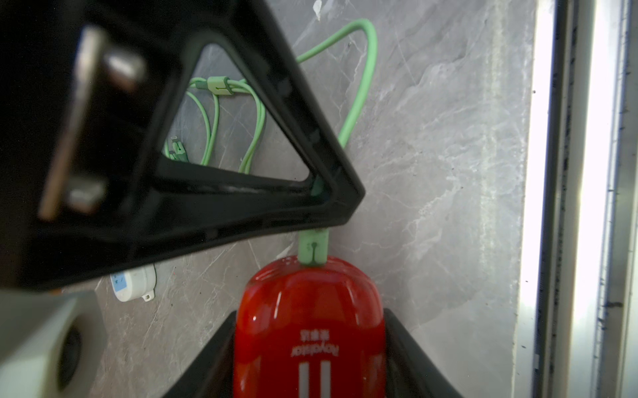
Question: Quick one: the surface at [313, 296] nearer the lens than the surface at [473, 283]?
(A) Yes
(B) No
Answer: (A) Yes

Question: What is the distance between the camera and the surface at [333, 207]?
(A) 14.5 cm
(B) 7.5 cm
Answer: (B) 7.5 cm

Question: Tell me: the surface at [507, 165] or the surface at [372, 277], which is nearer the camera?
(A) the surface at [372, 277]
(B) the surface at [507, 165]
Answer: (B) the surface at [507, 165]

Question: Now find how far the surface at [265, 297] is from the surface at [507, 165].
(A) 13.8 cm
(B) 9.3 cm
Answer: (A) 13.8 cm

